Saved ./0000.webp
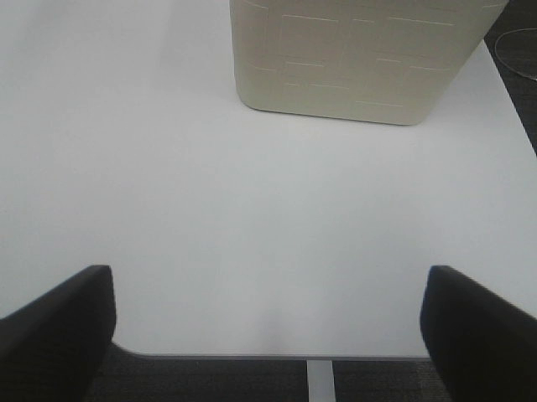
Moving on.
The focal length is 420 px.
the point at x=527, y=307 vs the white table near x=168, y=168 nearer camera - The point at x=527, y=307.
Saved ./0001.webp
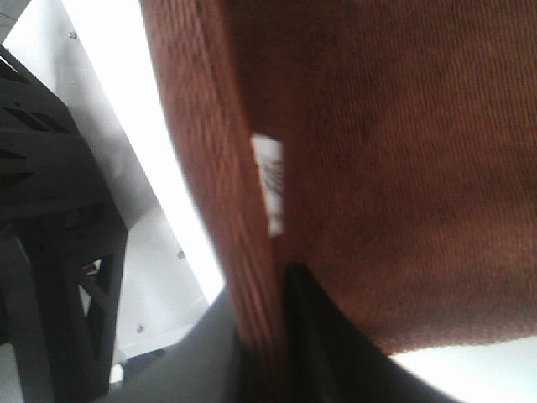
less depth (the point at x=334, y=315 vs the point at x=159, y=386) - The point at x=159, y=386.
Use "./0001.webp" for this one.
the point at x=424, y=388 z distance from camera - 6 cm.
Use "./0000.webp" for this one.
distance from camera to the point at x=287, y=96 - 40 cm.
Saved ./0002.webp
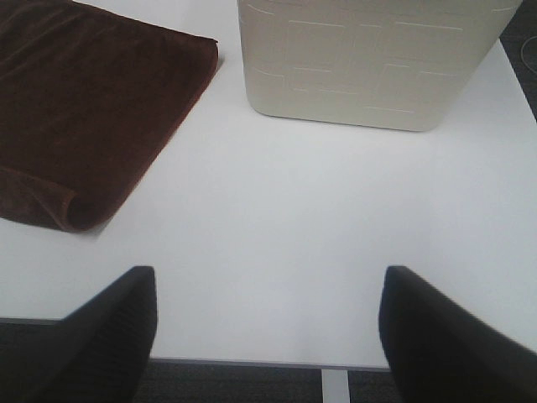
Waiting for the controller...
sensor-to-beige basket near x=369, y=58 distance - 35 cm.
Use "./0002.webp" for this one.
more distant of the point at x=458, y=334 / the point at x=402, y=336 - The point at x=402, y=336.
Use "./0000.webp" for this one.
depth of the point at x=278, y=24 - 33 cm.
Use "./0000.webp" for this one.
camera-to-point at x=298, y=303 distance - 31 cm.
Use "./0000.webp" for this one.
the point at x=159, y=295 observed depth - 30 cm.
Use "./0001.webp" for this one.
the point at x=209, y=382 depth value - 6 cm.
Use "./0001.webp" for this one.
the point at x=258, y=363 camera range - 9 cm.
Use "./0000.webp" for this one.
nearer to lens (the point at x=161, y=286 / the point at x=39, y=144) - The point at x=161, y=286.
